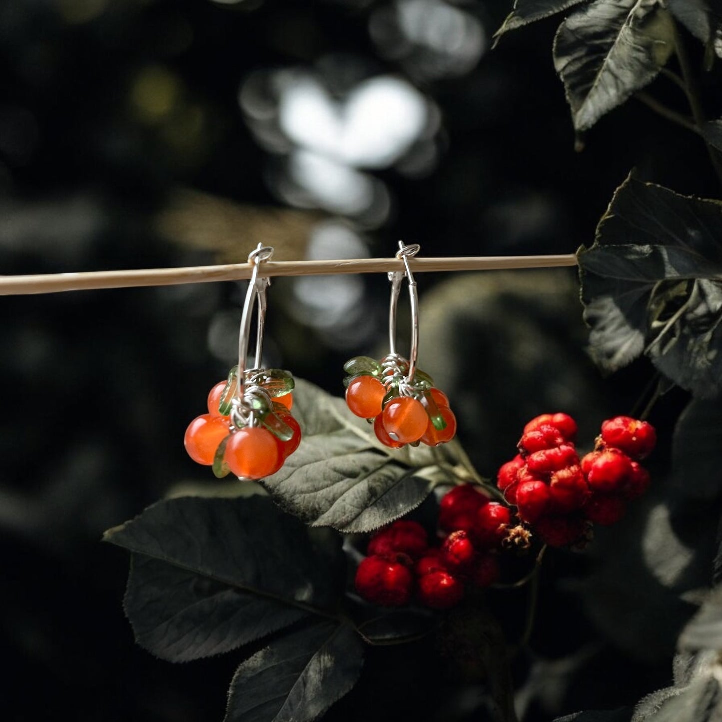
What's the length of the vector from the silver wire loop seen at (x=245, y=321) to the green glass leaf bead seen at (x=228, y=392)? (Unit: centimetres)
1.2cm.
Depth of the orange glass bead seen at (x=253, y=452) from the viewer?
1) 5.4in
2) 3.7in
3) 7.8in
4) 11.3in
3
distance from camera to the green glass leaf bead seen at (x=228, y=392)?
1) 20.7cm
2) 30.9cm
1
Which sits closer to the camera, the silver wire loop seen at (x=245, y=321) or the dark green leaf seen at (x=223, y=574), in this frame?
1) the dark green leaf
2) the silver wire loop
2
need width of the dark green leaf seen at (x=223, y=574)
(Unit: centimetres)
2.5cm.
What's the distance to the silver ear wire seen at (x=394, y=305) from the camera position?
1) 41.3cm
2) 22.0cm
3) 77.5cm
2
